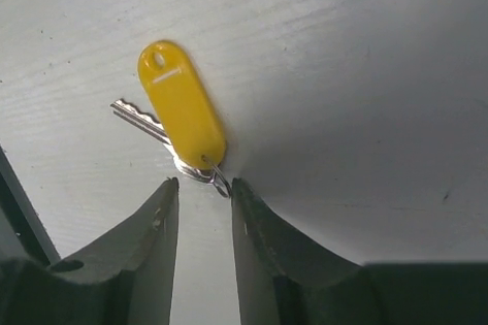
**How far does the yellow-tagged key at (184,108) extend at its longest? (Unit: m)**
around 0.049 m

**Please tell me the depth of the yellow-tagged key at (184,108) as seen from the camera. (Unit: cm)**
around 14.4 cm

